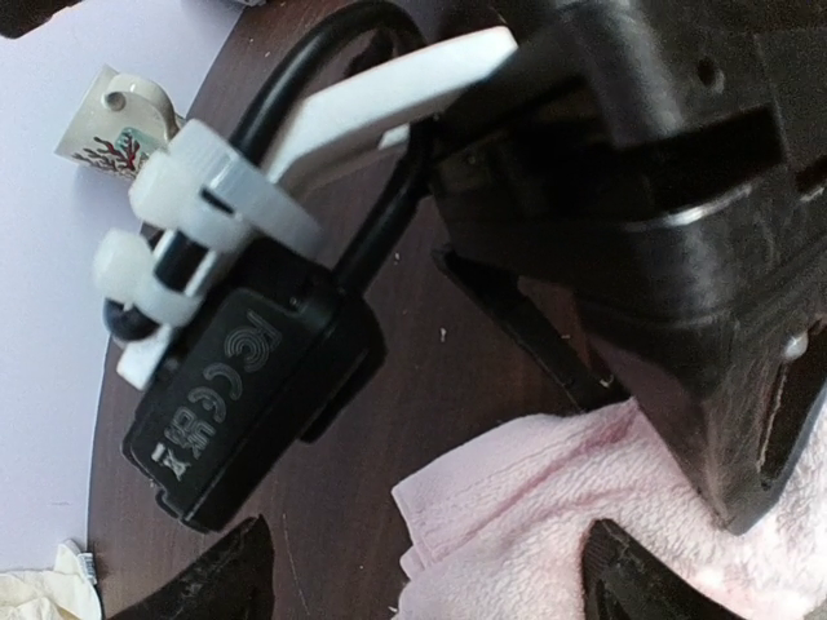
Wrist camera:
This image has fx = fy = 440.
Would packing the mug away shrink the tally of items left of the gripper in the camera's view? yes
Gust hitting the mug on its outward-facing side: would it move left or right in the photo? right
